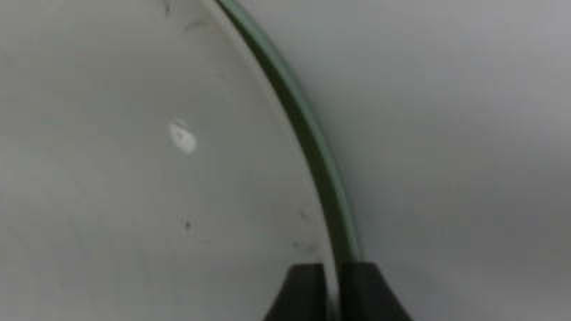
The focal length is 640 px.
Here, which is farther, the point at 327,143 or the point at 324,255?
the point at 327,143

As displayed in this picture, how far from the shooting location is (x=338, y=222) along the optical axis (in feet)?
0.454

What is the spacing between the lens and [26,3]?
0.127 meters

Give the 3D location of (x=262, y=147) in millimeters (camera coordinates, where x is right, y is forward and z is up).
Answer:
(-4, 120, 2)

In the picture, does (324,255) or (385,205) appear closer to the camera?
(324,255)

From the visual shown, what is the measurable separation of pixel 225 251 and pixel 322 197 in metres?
0.027

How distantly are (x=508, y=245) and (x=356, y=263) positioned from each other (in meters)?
0.039

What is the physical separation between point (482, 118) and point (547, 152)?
0.015 meters

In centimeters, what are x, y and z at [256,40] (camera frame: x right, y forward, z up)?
(-0.7, 14.6, 2.8)

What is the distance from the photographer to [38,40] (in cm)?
12.8

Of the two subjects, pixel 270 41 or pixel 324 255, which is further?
pixel 270 41

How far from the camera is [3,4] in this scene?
5.05 inches

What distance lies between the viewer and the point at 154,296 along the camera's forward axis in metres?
0.129

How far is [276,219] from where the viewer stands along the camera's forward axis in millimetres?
122

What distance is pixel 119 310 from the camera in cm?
13.1

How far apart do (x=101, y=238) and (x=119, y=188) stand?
0.036 feet

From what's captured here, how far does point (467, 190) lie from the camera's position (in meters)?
0.135

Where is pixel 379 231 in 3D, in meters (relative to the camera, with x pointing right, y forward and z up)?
(0.021, 0.141, -0.016)

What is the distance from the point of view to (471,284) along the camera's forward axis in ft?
0.447

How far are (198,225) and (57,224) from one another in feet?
0.099

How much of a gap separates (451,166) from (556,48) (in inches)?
1.26
